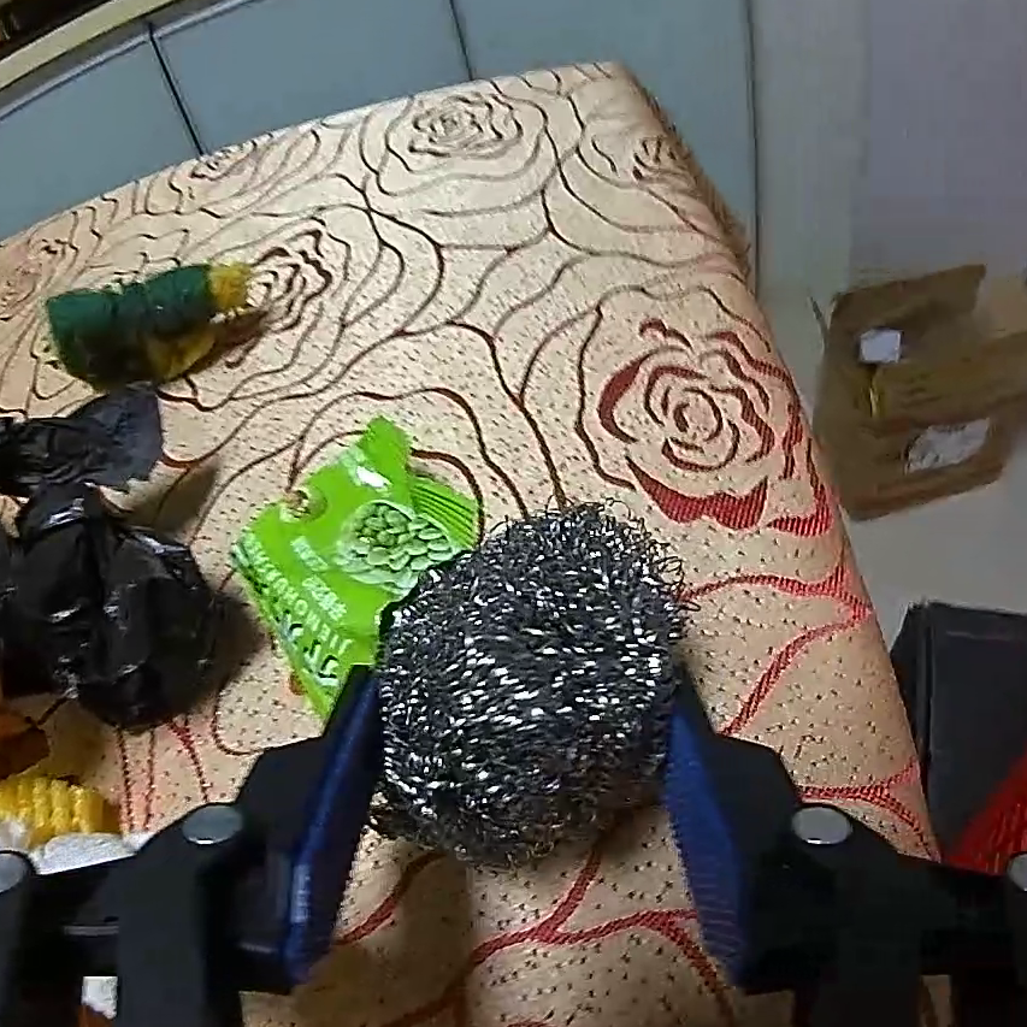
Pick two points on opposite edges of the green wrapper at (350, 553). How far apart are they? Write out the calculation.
Real size ≈ 4.5 cm
Endpoints: (272, 634), (424, 477)
Size in pixels = √((424 − 272)² + (634 − 477)²) = 219 px
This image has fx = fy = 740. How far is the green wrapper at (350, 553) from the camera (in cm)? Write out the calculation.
Depth = focal length × real size / size in pixels = 740 × 4.5 / 219 = 15.2 cm
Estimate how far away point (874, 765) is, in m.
0.12
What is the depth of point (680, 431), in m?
0.18
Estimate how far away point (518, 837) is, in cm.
10.3
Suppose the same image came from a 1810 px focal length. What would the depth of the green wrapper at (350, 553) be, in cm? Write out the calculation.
Depth = focal length × real size / size in pixels = 1810 × 4.5 / 219 = 37.2 cm
